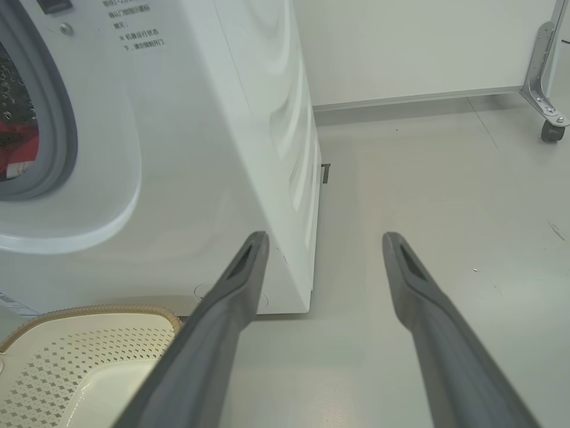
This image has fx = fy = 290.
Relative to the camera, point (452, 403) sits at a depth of 0.052m.
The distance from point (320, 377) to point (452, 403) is 0.412m.
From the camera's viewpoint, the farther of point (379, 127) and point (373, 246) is point (379, 127).
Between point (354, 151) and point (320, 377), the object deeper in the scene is point (354, 151).
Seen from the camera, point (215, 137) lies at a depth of 0.237m.
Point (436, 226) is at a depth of 0.554m.
